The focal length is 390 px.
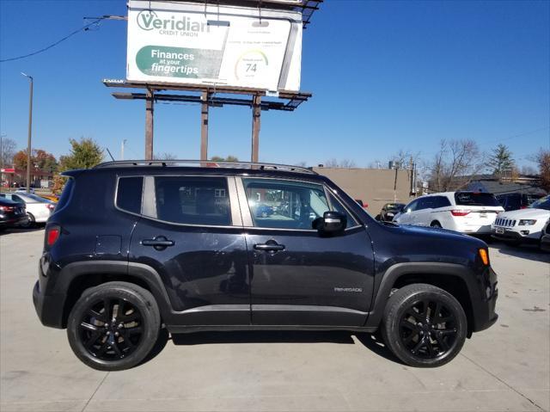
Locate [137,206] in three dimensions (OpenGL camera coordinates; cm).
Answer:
(-126, -1, -362)

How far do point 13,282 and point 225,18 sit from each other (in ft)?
38.2

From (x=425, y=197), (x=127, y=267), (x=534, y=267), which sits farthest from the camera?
(x=425, y=197)

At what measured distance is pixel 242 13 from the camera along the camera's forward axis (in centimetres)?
1455

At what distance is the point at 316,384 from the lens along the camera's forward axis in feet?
11.2

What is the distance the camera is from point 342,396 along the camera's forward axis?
128 inches

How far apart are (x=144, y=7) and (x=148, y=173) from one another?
1292 centimetres

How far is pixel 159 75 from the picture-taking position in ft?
48.3

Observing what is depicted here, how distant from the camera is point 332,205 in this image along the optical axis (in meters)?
3.81

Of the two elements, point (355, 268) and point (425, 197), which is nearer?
point (355, 268)

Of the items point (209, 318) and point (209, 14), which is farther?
point (209, 14)

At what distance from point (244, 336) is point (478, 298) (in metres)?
2.41

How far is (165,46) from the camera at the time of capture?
1446 cm

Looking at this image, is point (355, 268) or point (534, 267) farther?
point (534, 267)

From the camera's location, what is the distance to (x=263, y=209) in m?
3.72

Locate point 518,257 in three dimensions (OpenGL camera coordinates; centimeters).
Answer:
(618, -131, -998)

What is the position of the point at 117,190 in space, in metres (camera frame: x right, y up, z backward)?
(-1.47, 0.14, -3.67)

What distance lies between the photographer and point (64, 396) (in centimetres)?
319

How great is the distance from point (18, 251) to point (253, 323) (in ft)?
27.7

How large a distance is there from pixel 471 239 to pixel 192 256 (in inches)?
108

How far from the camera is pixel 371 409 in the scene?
3.07 metres

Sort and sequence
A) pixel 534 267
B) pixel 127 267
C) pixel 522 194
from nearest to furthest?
pixel 127 267
pixel 534 267
pixel 522 194

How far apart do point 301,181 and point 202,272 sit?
128 centimetres
